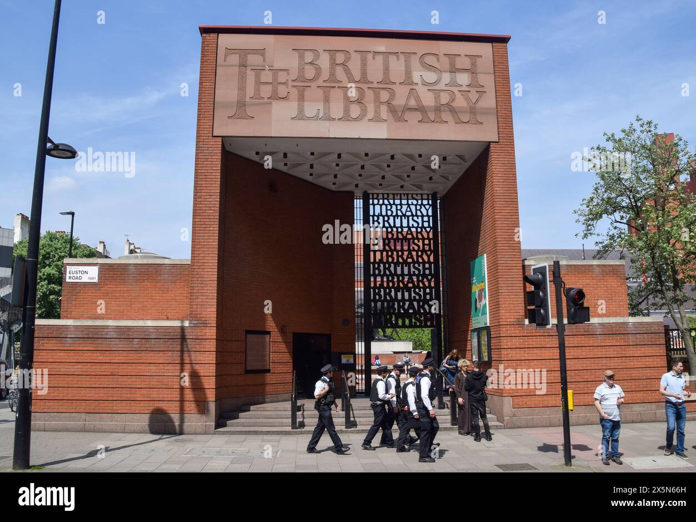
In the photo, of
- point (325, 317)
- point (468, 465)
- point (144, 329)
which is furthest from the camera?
point (325, 317)

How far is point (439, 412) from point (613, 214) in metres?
13.4

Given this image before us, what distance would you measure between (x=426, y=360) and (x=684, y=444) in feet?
19.2

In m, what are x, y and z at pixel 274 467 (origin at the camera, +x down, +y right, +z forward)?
(3.78, -1.36, 9.59)

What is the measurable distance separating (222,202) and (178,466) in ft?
24.4

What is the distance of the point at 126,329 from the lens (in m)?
13.3

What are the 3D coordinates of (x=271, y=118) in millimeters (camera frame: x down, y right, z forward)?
(-3893, -2101, 14330)

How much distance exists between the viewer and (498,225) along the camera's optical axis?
14467 mm

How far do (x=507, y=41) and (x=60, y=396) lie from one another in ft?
51.5

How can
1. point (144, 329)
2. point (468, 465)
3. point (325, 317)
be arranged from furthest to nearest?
point (325, 317)
point (144, 329)
point (468, 465)

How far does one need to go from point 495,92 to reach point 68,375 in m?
13.9

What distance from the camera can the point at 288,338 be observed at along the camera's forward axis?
17.2 metres

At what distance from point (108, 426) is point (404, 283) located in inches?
409

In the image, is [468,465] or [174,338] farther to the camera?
[174,338]

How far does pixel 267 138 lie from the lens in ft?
47.2

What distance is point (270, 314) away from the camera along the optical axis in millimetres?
16614

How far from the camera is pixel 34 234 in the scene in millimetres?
9499

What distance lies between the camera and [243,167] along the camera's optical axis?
16.0m

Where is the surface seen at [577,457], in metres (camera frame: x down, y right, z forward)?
(3.83, 4.49, 10.17)

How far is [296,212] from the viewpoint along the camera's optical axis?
18.1 metres

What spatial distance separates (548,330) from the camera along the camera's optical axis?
1408cm

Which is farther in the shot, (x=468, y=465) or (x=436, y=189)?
(x=436, y=189)
